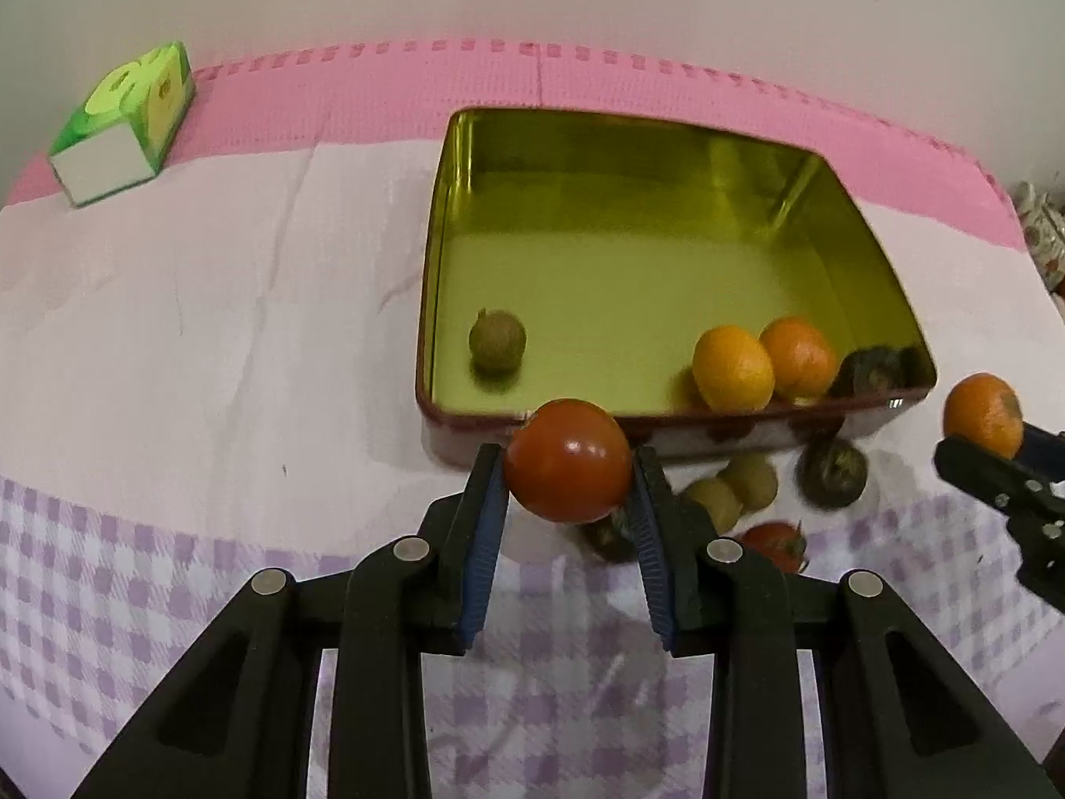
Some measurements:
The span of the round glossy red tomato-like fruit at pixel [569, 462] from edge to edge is 3 cm.
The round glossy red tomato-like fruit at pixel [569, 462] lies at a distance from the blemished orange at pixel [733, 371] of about 11 cm.
